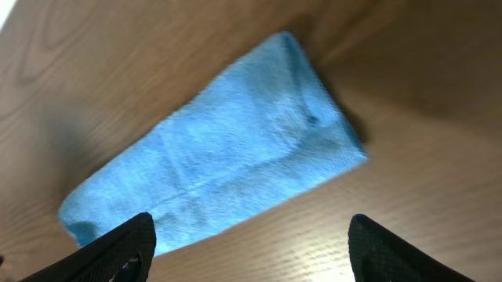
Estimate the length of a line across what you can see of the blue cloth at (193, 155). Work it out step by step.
True size ~ 10.2 cm
Opposite edges: (169, 117), (236, 222)
Size in the image = sqrt((236 - 169)**2 + (222 - 117)**2) = 125 px
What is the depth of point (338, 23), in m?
0.171
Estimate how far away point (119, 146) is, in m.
0.285
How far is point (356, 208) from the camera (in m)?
0.173
